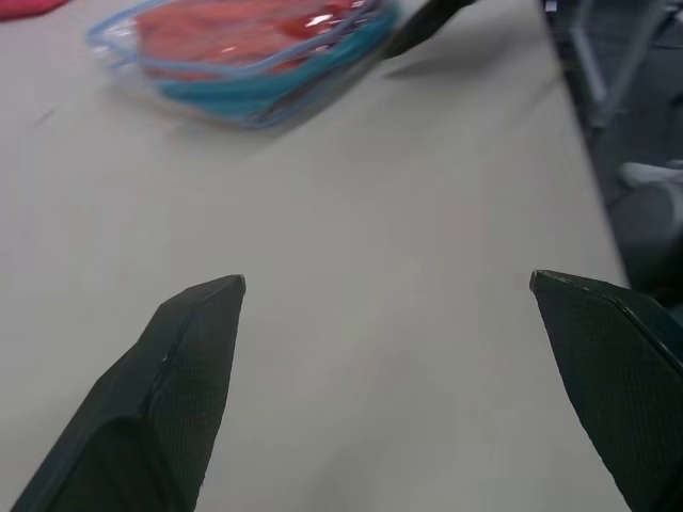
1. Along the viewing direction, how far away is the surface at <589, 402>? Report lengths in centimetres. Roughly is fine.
Approximately 8 centimetres
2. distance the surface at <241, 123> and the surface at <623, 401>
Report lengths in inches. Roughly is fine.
Approximately 11 inches
